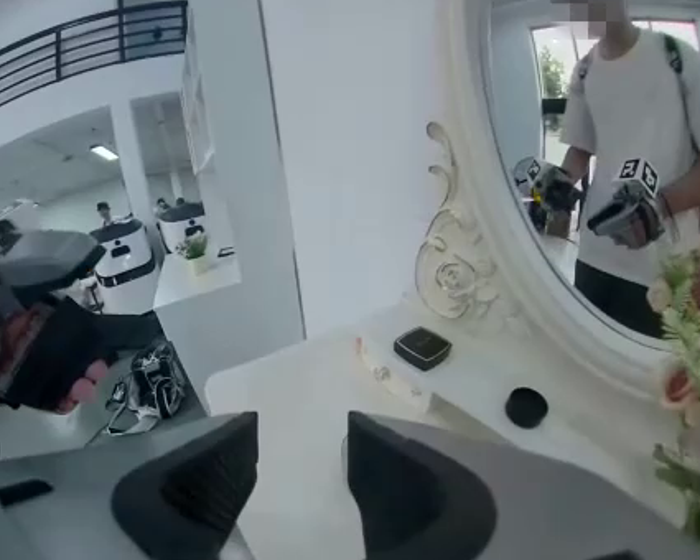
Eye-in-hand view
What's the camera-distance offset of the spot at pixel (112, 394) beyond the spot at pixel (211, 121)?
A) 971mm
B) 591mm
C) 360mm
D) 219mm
C)
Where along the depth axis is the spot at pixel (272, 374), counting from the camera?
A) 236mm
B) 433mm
B)
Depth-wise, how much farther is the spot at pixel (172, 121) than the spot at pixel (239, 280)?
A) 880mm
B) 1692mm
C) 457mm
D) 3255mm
B)
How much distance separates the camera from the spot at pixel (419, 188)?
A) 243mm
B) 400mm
B)
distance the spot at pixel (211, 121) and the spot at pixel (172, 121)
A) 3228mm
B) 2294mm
A)
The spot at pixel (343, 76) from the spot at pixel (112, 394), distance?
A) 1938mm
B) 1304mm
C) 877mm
A)
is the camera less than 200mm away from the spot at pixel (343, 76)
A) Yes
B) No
B)
